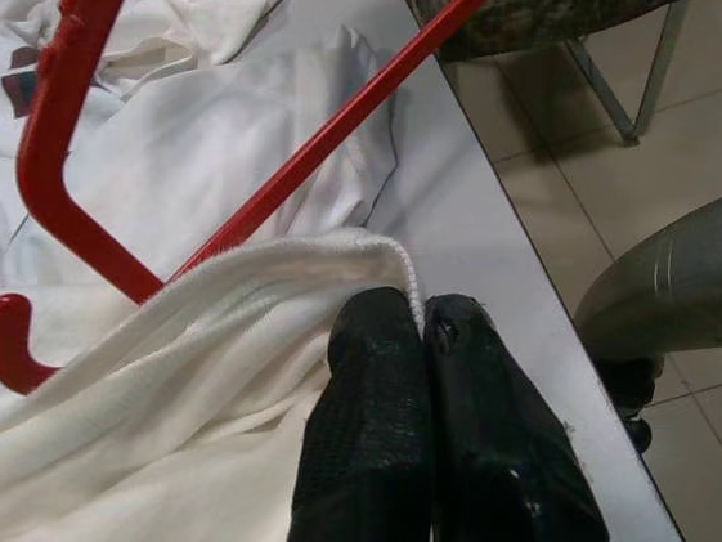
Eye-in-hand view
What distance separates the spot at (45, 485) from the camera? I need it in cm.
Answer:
10.3
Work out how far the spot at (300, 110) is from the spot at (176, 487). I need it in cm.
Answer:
15.3
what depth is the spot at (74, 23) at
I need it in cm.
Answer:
7.8
